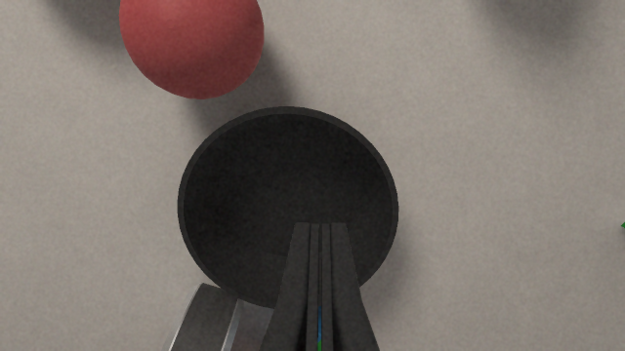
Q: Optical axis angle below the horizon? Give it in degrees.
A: 72°
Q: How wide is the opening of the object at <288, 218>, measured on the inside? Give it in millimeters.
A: 115 millimeters
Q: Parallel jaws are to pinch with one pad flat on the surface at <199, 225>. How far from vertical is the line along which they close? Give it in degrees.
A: 78°
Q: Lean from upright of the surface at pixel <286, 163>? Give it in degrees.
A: 90°
